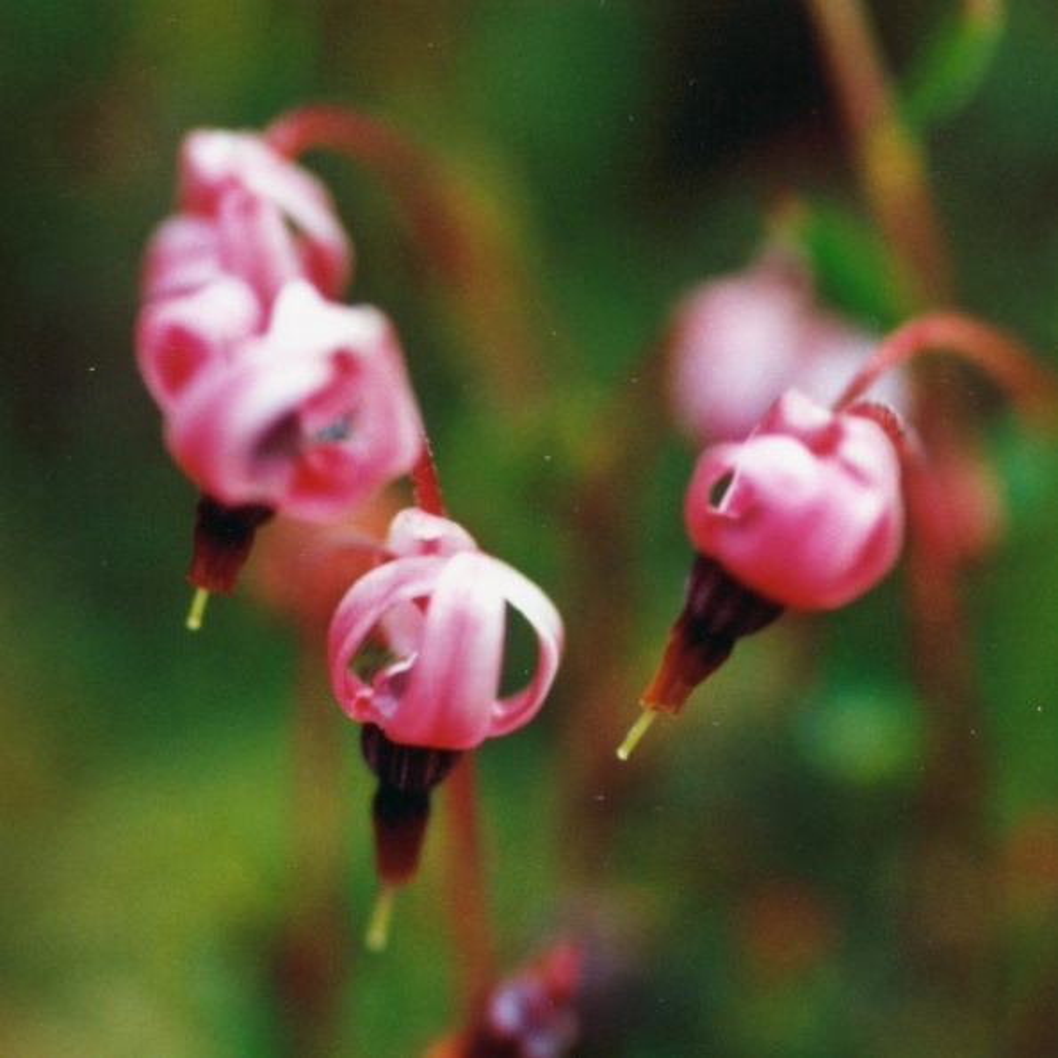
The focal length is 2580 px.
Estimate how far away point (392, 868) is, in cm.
7.8
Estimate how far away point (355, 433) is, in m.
0.078
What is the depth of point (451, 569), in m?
0.073
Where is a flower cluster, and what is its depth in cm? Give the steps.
Pixel: (323, 462)
Edges: (187, 141), (415, 868)
Size in pixels = sqrt((415 - 187)**2 + (868 - 141)**2) = 762 px
Physical size ~ 2.3 cm
Depth = focal length * physical size / size in pixels = 2580 * 2.3 / 762 = 7.8 cm
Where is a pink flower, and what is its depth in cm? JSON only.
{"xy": [300, 412], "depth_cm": 7.6}
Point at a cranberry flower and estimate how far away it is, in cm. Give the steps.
Pixel: (779, 533)
Edges: (618, 754), (878, 408)
Size in pixels = sqrt((878 - 618)**2 + (754 - 408)**2) = 433 px
Physical size ~ 1.3 cm
Depth = focal length * physical size / size in pixels = 2580 * 1.3 / 433 = 7.7 cm
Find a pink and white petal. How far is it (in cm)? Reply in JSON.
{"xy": [455, 659], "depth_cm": 7.3}
